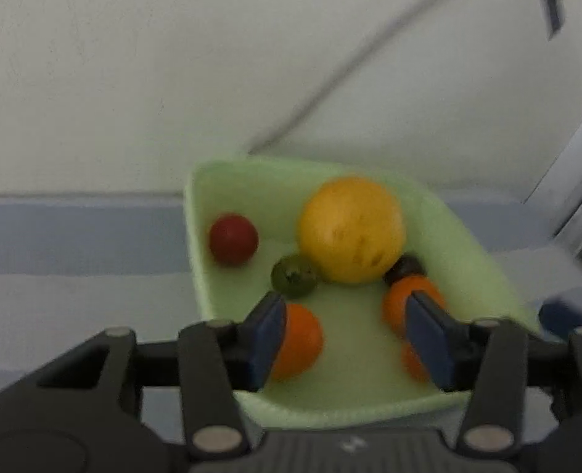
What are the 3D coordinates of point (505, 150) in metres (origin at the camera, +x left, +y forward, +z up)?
(-0.218, 0.427, 0.086)

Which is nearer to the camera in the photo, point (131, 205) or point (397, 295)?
point (397, 295)

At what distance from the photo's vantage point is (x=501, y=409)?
0.211 feet

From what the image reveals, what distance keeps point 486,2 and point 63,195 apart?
0.324m

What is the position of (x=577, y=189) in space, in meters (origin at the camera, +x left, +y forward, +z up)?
(-0.348, 0.482, 0.052)

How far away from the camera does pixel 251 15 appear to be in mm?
235

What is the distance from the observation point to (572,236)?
1.710ft

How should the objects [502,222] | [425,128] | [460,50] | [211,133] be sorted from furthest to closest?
[502,222] → [425,128] → [460,50] → [211,133]

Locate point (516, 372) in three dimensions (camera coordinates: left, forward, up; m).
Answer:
(-0.040, 0.074, -0.026)

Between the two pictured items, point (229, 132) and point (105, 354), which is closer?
point (105, 354)

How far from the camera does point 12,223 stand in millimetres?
242

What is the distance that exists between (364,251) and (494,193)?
274mm

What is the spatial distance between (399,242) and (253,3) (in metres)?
0.160

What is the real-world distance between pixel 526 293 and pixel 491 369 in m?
0.302

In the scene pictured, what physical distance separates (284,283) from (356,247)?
1.74 inches

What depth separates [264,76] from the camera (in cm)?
26.8

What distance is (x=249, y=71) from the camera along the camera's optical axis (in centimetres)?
26.3

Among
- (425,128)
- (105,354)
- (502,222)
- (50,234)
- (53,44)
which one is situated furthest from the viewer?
(502,222)

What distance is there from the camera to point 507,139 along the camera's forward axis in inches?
16.46

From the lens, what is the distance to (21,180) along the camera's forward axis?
0.252 meters

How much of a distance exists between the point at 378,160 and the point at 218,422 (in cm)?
32.0

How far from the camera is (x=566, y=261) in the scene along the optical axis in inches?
15.78

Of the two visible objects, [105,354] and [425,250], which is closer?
[105,354]
